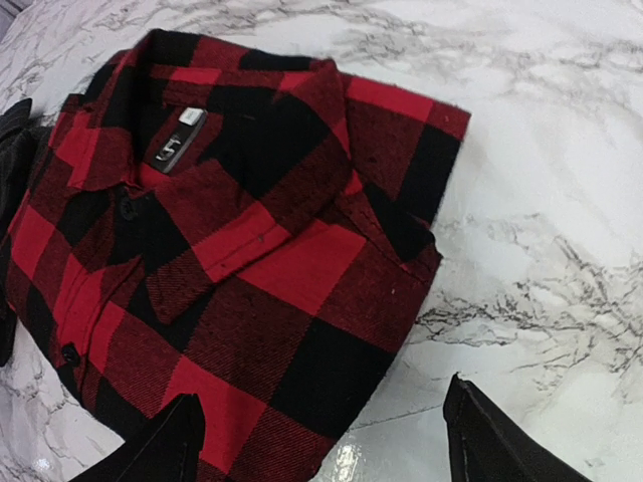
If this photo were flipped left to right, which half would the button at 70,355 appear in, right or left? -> right
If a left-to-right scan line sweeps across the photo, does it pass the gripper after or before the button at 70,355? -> after
